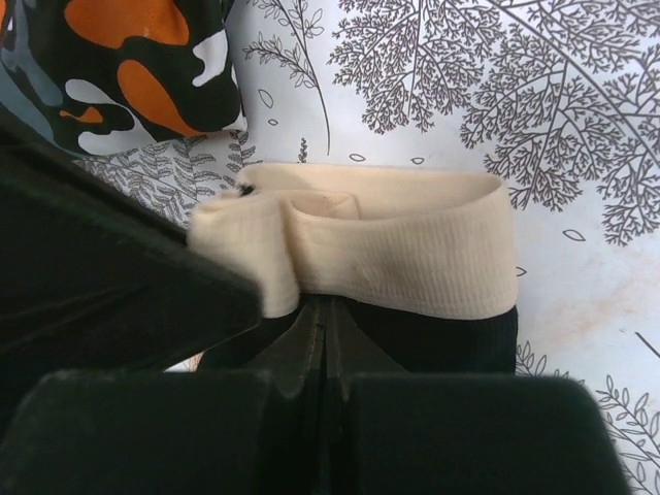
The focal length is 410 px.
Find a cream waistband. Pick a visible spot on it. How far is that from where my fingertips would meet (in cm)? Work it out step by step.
Where the fingertips would meet: pixel (326, 304), depth ≈ 14.9 cm
Cream waistband: pixel (408, 239), depth ≈ 10.6 cm
Forward = object depth - fingertip depth = 10.6 - 14.9 = -4.3 cm
Right of the fingertips ≈ 2.2 cm
Down from the fingertips ≈ -2.2 cm
Distance = √(forward² + right² + down²) = √((-4.3)² + 2.2² + (-2.2)²) = 5.3 cm
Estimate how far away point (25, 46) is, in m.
0.146
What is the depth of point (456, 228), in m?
0.101
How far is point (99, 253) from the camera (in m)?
0.077
